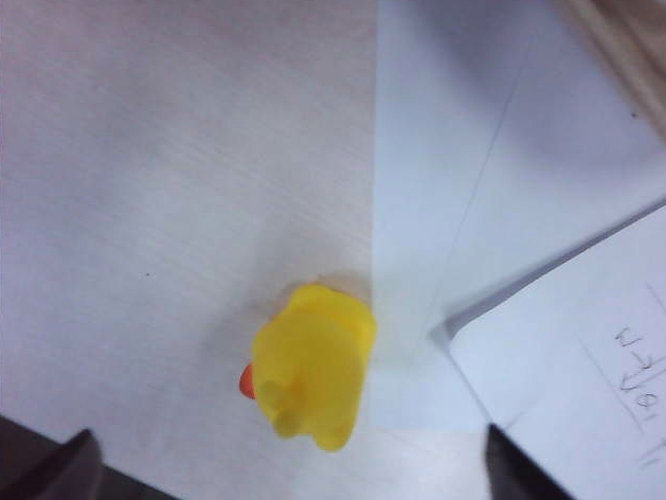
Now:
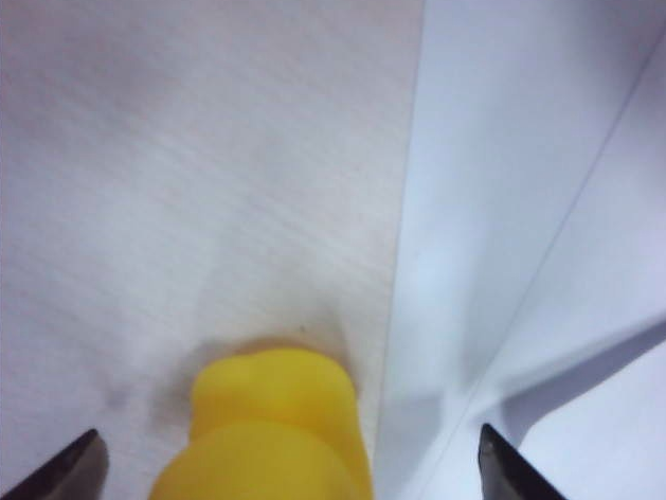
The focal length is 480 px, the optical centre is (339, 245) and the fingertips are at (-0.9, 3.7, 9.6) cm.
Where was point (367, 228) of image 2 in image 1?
[354, 213]
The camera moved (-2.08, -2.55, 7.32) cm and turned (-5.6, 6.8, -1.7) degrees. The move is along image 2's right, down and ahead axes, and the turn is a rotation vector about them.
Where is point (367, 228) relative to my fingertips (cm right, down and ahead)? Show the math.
Same point in image 1: (354, 213)
Lens distortion: small
Corrected for the turn = (354, 213) rotated by (5.6, -6.8, 1.7) degrees = (298, 165)
Parallax in x = 298 - 367 = -69 px
Pixels from centre = 298 - 339 = -41 px
Depth = (focal length * move right - pixels from centre * move ahead) / parallax = (480 * (-2.08) - (-41) * 7.32) / (-69) = (-998.4 - (-300.12)) / (-69) = -698.28 / (-69) = 10.1 cm
Right of the camera = (x - centre x) * depth / focal length = (367 - 339) * 10.1 / 480 = 0.6 cm
Down from the camera = (y - centre y) * depth / focal length = (228 - 245) * 10.1 / 480 = -0.4 cm
From the fingertips = (right, down, depth) - fingertips = (0.6, -0.4, 10.1) - (-0.9, 3.7, 9.6) = (1.5, -4.1, 0.5) cm
Is that point where the fingertips would close? no
